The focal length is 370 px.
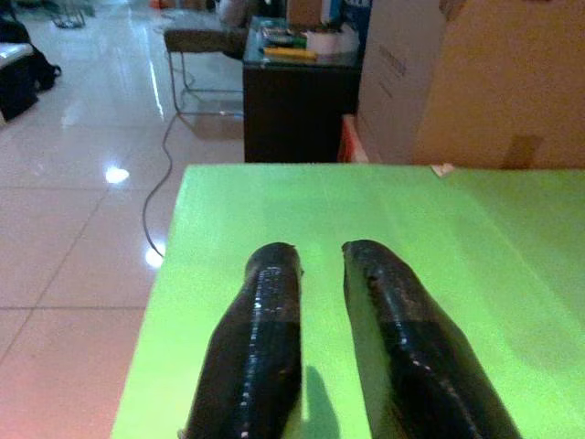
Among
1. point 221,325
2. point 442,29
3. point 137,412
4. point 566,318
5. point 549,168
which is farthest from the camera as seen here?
point 549,168

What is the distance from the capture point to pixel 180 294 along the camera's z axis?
0.297 m

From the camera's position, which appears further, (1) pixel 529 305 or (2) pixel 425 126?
(2) pixel 425 126

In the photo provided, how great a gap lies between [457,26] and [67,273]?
103.8 centimetres

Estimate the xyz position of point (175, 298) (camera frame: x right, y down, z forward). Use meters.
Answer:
(-0.095, 0.064, 0.293)

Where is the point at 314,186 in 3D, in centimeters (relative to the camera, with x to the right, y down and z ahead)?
(2.4, -3.7, 43.9)

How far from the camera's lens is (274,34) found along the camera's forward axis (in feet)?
3.117

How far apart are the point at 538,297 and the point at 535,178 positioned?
0.236m

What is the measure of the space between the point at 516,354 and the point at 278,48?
791 millimetres

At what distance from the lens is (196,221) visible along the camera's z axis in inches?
14.70

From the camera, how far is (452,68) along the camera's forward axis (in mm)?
437

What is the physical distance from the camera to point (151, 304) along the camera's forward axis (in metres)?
0.289

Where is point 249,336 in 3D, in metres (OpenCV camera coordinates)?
(-0.007, 0.020, 0.062)

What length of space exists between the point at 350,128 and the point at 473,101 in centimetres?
36.3

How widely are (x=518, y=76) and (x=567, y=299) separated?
273 mm

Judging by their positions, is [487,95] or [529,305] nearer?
[529,305]

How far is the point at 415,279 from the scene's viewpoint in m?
0.073

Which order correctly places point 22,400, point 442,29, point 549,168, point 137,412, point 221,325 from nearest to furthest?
point 221,325
point 137,412
point 442,29
point 549,168
point 22,400

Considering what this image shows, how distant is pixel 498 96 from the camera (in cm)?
46.0

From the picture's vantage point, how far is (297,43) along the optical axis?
890mm

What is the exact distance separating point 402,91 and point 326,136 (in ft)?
1.197

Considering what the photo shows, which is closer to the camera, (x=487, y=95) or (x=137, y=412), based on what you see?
(x=137, y=412)

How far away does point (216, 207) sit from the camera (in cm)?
39.5
